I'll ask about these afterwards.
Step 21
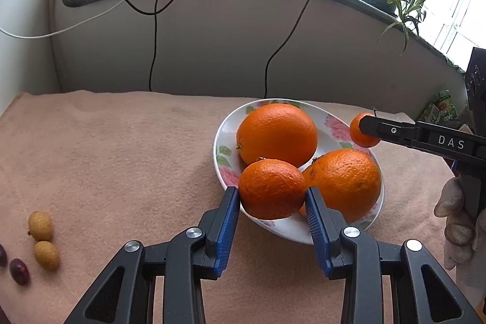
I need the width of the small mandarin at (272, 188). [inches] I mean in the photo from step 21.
1.5in
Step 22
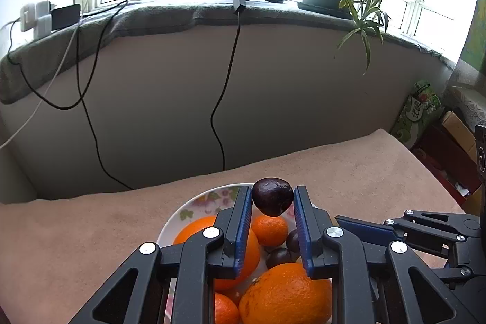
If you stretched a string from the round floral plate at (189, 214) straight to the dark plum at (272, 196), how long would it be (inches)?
4.7in
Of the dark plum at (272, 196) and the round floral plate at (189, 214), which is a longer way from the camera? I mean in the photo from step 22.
the round floral plate
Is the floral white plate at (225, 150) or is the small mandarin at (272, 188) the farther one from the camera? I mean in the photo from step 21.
the floral white plate
